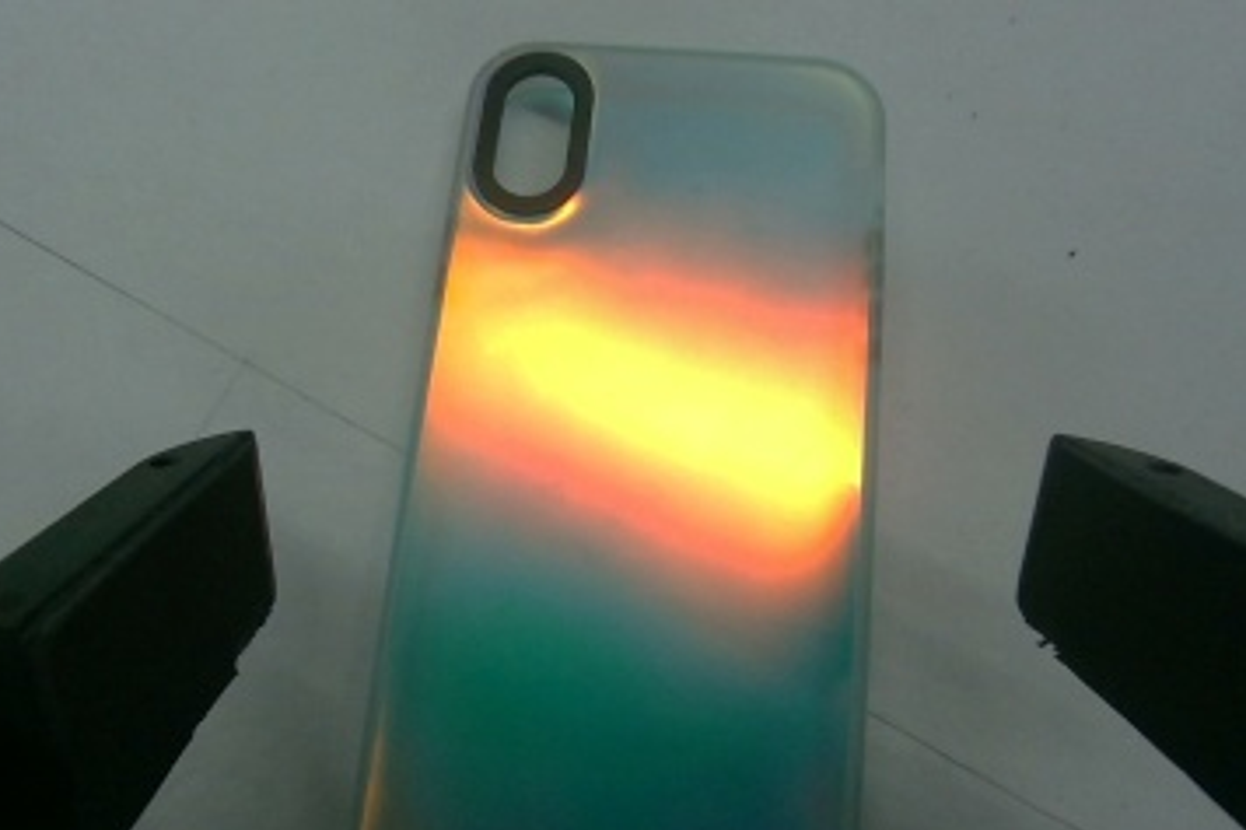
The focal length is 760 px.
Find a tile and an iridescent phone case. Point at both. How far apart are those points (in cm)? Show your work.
Tile: pixel (15, 383), depth ≈ 13.9 cm
Iridescent phone case: pixel (621, 646), depth ≈ 12.4 cm
Difference in the image plane ≈ 11.9 cm
Depth difference = 13.9 - 12.4 = 1.5 cm
Straight-line distance = sqrt(difference in the image plane^2 + depth difference^2) = sqrt(11.9^2 + 1.5^2) = 12.0 cm
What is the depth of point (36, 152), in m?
0.148
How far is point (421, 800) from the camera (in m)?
0.121
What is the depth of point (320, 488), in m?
0.133
